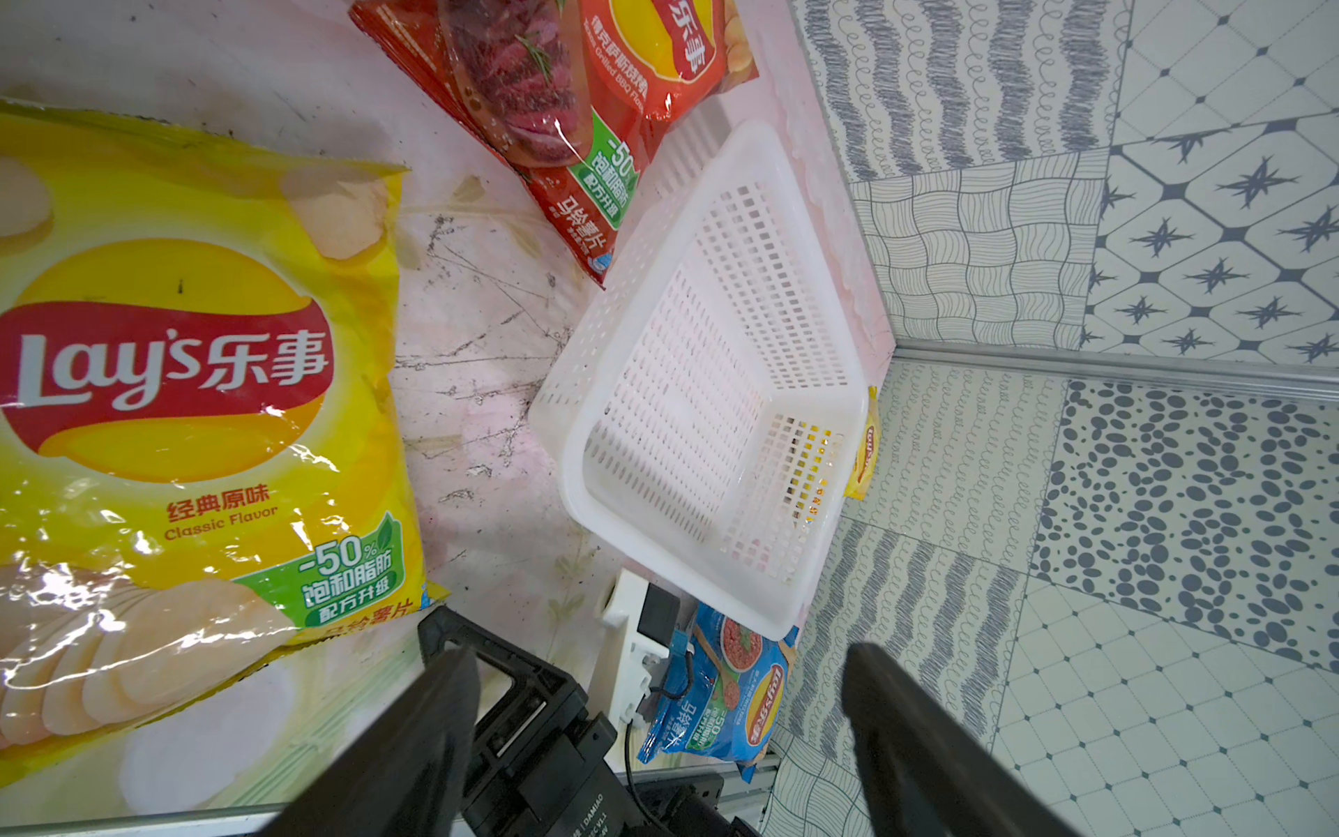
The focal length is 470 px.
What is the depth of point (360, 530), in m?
0.201
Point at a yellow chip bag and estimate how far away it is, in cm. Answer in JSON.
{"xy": [211, 524], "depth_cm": 16.5}
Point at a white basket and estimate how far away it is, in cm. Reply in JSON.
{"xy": [699, 408], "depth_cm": 46.3}
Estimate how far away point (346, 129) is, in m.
0.228
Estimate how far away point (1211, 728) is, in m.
0.545
